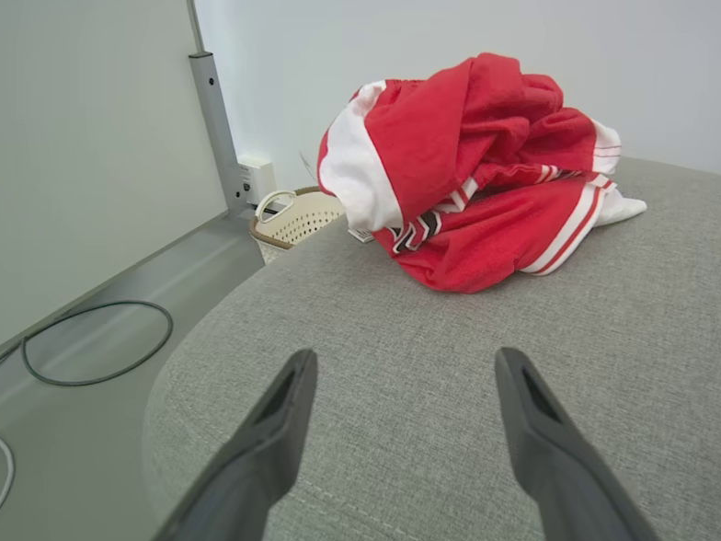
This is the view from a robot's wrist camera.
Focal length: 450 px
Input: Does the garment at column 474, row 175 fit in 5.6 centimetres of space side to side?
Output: no
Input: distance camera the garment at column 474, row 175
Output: roughly 25.3 centimetres
